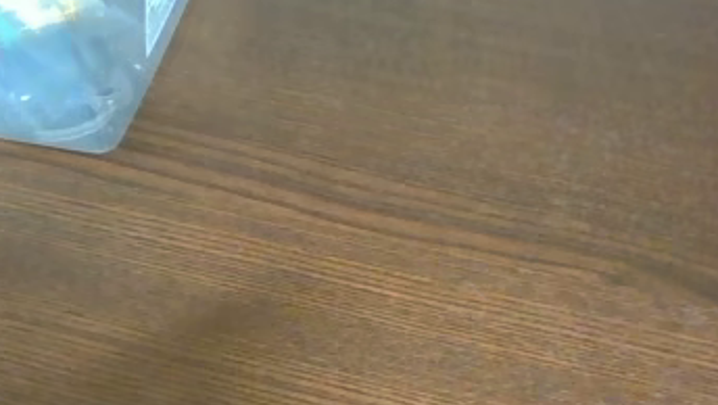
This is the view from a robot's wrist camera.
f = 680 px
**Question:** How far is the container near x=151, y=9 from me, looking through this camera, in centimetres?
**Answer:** 25.6 cm or so.

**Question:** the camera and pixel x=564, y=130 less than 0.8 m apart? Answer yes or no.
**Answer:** yes

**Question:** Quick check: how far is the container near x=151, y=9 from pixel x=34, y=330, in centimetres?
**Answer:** Looks like 12.9 cm.

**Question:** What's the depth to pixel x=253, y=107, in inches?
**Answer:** I'd estimate 11.9 in.

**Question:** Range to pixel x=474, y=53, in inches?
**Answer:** Roughly 13.8 in.

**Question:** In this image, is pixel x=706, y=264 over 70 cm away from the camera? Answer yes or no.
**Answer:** no

